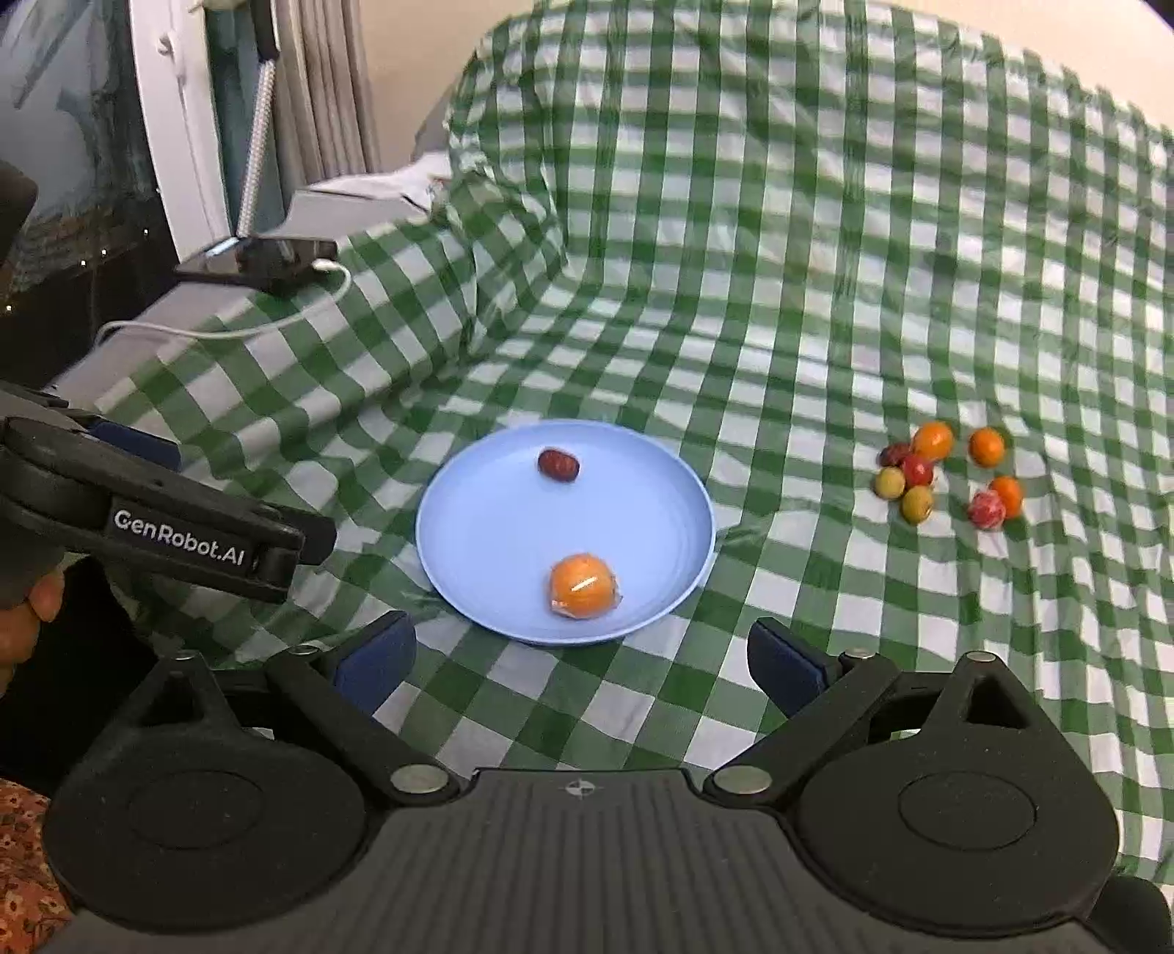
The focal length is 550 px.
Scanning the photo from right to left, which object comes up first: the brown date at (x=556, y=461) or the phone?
the brown date
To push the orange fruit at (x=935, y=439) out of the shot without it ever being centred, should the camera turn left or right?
left
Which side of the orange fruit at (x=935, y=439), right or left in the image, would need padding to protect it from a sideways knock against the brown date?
left
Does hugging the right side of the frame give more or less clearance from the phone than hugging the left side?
more
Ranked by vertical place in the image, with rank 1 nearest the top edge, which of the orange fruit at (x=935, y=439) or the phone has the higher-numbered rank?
the orange fruit
